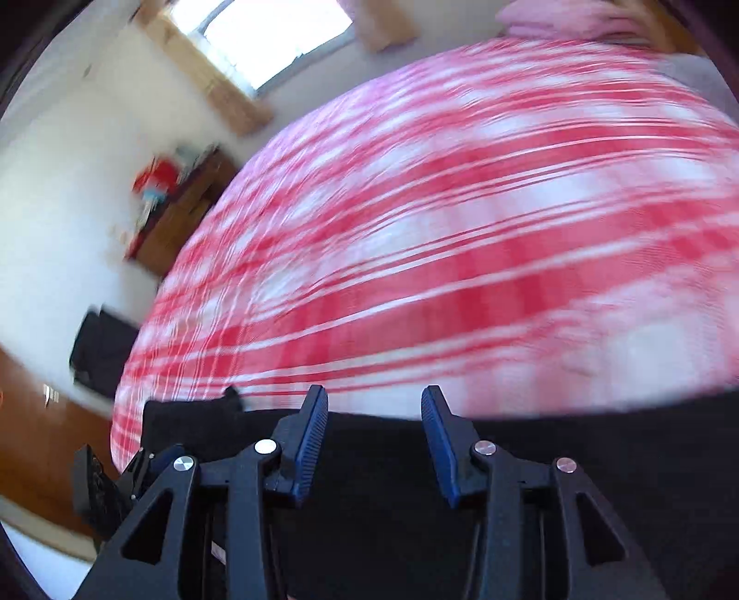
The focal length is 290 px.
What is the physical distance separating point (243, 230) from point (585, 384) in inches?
22.97

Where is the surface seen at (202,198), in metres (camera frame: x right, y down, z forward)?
(-1.412, -0.995, 1.904)

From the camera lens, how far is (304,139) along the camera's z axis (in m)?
0.726

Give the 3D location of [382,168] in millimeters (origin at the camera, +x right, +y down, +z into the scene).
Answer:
(13, -201, 342)

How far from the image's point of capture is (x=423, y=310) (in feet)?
0.622

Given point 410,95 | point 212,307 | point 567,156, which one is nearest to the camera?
point 567,156

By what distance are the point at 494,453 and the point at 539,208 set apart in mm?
191

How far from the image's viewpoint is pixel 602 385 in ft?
0.324

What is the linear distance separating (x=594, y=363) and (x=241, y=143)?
275.5 cm

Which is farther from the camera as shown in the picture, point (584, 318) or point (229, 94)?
point (229, 94)

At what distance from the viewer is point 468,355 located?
0.515 ft

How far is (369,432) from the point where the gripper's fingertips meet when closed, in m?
0.043

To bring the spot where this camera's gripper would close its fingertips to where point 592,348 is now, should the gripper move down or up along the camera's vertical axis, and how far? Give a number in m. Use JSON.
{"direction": "up", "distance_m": 0.021}

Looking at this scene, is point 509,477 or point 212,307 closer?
point 509,477

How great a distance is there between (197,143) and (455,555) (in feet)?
9.983

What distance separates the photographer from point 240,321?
1.081ft

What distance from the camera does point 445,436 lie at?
0.274ft

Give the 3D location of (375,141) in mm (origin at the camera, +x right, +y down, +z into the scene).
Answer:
(5, -300, 416)

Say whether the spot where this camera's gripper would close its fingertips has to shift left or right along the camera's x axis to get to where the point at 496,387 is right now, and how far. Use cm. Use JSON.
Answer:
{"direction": "right", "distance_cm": 6.4}

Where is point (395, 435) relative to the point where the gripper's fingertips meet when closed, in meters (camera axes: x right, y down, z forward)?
(0.012, 0.029, 0.020)

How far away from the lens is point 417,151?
0.323m

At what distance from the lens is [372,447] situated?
0.499 feet

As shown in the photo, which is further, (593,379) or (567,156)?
(567,156)

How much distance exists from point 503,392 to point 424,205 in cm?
19.3

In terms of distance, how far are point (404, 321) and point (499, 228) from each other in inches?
4.02

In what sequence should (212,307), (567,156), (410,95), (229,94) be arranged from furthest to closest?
(229,94)
(410,95)
(212,307)
(567,156)

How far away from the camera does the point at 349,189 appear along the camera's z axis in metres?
0.357
